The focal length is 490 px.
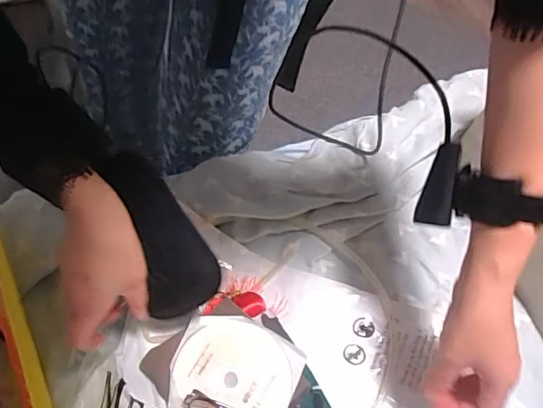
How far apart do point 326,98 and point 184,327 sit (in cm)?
122.4

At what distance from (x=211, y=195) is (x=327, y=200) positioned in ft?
0.480

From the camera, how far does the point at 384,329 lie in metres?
0.538

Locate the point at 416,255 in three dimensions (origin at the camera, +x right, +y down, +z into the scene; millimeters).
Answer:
(175, 66, 617)

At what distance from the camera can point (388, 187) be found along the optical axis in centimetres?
64.8

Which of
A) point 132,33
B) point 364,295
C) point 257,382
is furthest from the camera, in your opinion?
point 132,33

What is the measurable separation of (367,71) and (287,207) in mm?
1202

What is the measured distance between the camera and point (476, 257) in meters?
0.391

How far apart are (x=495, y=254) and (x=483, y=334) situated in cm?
6.2

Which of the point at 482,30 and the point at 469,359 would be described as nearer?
the point at 469,359

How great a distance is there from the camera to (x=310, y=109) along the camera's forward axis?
1.602m

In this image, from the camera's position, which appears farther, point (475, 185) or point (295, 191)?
point (295, 191)

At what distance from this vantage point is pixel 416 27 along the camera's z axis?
2.045 metres

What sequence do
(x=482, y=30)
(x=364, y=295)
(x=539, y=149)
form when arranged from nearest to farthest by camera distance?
(x=539, y=149) → (x=364, y=295) → (x=482, y=30)

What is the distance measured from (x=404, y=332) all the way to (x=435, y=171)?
19.8 cm

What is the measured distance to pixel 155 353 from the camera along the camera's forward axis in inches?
19.07

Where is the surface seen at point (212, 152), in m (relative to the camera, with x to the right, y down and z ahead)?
(-0.084, -0.068, 0.678)

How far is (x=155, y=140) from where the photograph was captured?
98.0 centimetres

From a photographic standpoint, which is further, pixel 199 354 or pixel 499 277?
pixel 199 354

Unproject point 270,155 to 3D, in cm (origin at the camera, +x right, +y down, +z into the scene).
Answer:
(-0.5, -6.2, 66.3)

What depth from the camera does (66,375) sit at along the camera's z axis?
473 mm

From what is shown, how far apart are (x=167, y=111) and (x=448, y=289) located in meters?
0.421

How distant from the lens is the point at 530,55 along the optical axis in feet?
1.155
